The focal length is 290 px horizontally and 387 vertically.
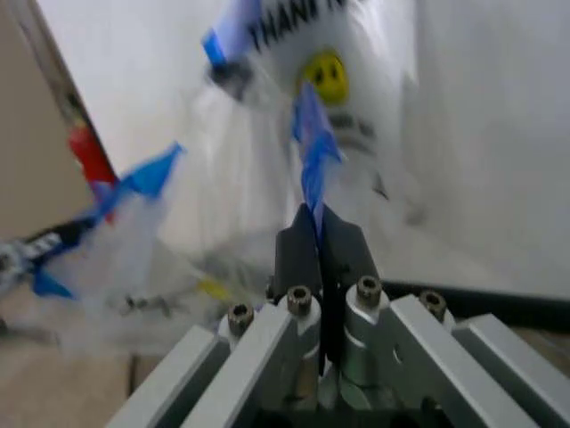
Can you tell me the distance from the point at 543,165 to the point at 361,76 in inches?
10.08

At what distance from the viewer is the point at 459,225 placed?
0.46 metres

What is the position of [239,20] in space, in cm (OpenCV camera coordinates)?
(-5.9, -20.3, 39.6)

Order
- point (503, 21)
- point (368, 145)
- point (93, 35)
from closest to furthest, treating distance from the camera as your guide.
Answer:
point (503, 21) < point (368, 145) < point (93, 35)

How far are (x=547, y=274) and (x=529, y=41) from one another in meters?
0.25

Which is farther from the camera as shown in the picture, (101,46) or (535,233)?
(101,46)

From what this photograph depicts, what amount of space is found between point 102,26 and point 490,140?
0.88 m

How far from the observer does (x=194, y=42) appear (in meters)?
0.61

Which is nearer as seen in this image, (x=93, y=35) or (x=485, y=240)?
(x=485, y=240)

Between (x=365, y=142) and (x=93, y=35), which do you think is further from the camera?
(x=93, y=35)

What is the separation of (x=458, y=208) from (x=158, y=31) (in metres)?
0.67

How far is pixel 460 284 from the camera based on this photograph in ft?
1.63

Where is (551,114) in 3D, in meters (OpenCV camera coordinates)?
(0.334, -0.095, 0.354)

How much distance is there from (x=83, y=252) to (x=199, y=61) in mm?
444

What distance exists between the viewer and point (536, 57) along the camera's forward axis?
34.2cm

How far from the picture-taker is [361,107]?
44.5 centimetres

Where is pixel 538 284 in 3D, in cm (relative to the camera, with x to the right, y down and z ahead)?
(38.8, 7.7, 43.3)

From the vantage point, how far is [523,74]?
35.4 cm

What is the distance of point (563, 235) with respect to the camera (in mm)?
394

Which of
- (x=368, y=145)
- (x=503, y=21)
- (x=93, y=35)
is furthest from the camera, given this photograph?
(x=93, y=35)

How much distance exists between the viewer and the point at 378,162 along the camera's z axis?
0.46 m

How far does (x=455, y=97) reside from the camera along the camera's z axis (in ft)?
1.31

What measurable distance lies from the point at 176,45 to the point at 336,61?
39.6cm
